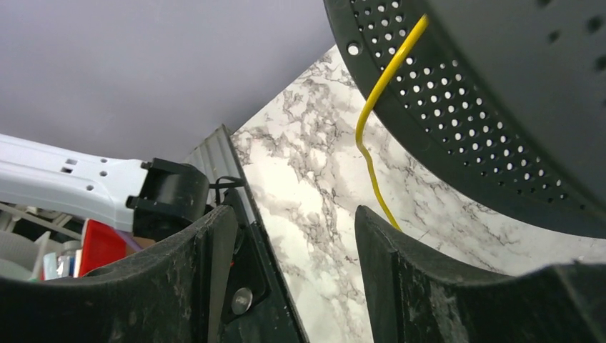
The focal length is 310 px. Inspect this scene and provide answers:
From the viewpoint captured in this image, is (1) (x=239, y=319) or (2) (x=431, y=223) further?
(1) (x=239, y=319)

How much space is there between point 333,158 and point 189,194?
7.27 inches

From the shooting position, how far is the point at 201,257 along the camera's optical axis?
100mm

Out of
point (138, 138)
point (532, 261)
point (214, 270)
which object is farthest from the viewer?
point (138, 138)

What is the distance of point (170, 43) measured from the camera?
51.5cm

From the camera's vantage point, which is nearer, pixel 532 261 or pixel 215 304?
pixel 215 304

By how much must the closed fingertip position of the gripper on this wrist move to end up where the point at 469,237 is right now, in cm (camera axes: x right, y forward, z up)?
(14.8, 11.7, -3.6)

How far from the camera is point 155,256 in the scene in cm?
8.6

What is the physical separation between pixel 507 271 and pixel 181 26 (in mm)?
550

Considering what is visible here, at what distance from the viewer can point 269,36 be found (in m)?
0.56

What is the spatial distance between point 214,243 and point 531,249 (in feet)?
0.80

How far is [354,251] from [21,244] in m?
0.63

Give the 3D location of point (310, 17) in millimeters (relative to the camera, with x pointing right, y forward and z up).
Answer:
(11, 570, 288)

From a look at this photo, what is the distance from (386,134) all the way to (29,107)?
55.8 centimetres

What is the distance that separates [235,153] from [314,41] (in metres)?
0.27

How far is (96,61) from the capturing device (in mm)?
492

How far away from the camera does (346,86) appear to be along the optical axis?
1.575ft

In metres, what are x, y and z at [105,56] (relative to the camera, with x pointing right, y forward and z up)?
(-0.320, 0.492, 0.188)

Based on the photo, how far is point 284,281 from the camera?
1.147 feet

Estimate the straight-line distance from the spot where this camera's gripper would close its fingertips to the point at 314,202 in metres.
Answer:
0.24

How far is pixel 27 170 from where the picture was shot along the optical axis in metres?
0.28

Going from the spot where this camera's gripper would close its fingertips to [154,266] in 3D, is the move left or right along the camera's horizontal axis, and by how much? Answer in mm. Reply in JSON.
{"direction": "left", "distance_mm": 32}

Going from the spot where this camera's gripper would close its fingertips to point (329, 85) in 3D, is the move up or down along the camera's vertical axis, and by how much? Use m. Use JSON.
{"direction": "up", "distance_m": 0.162}

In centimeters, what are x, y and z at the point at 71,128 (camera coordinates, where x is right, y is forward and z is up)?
(-40.7, 53.4, 7.9)

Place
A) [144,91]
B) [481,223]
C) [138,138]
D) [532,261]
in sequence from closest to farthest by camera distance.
1. [532,261]
2. [481,223]
3. [144,91]
4. [138,138]

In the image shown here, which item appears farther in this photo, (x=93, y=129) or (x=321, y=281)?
(x=93, y=129)

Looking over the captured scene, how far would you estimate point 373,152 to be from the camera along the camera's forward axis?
37.6 centimetres
